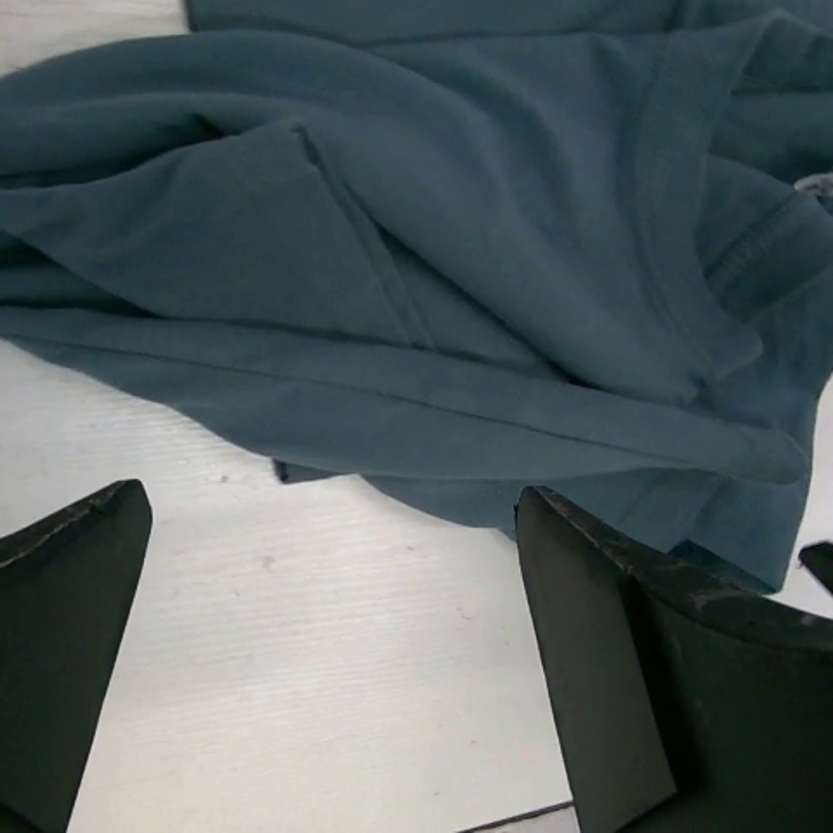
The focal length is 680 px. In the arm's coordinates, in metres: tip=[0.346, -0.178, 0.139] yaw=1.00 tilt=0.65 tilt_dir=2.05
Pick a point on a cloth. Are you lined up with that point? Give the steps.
Cloth: at (460, 252)
Spot straight below the gripper: (246, 393)
Gap right in the image ≈ 0.065 m
Gap up in the image ≈ 0.044 m
Image right, in the arm's axes = (cos(yaw), sin(yaw)) = (cos(1.00), sin(1.00)) = (0.540, 0.841)
Image up, in the arm's axes = (-sin(yaw), cos(yaw)) = (-0.841, 0.540)
Move = gap right × image right + gap up × image up = 0.065 × (0.540, 0.841) + 0.044 × (-0.841, 0.540) = (-0.002, 0.078) m
Target = tip + move = (0.346, -0.178) + (-0.002, 0.078) = (0.344, -0.100) m
Distance to move = √((-0.002)² + 0.078²) = 0.078 m
Lined up (within 0.02 m)? 0.078 ≥ 0.02, so no
